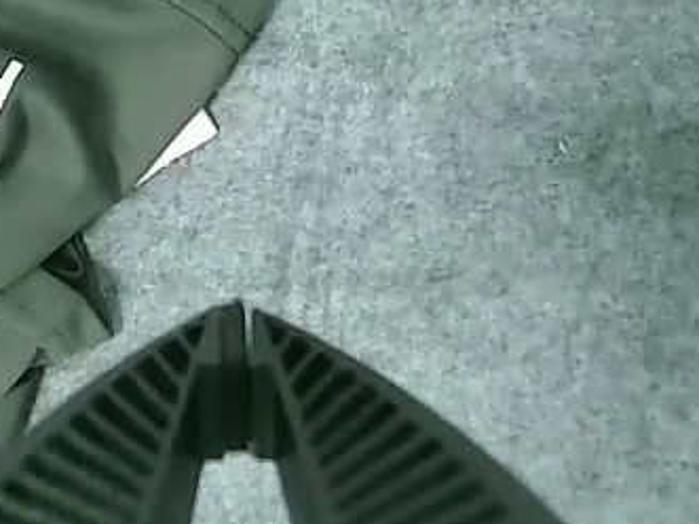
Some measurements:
For this image, determine the depth of point x=662, y=317. Report lengths in centimetres. Roughly is fine.
Answer:
26
Say the depth of point x=127, y=497. Report lengths in centimetres. Roughly is fine.
Answer:
10
Depth estimate for point x=62, y=30, please. Report lengths in centimetres. Roughly is fine.
Answer:
25
Depth estimate for point x=647, y=410, please. Report lengths in centimetres. Roughly is fine.
Answer:
26
Does point x=167, y=427 fall at a range of less than 20 centimeters from the camera?
Answer:
Yes.
Depth to point x=471, y=284, please. Report lengths in centimetres. Roughly is fine.
Answer:
26
how far between point x=167, y=427 and point x=647, y=410
Report lengths in centimetres. Roughly is fine.
Answer:
18
